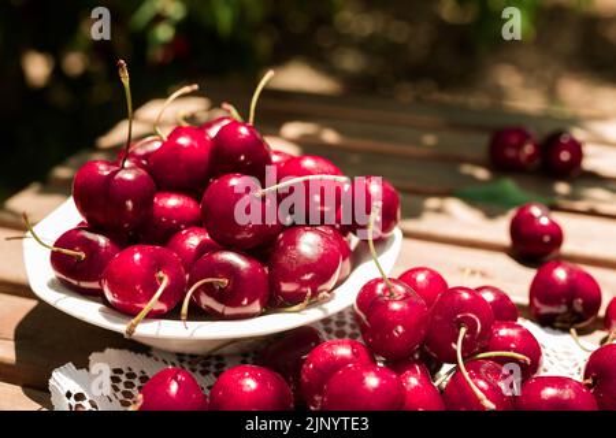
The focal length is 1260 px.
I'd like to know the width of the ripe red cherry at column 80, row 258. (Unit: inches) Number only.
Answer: 0.8
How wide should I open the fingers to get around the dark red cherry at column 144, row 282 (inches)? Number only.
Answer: 1.1
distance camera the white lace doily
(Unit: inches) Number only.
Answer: 16.9
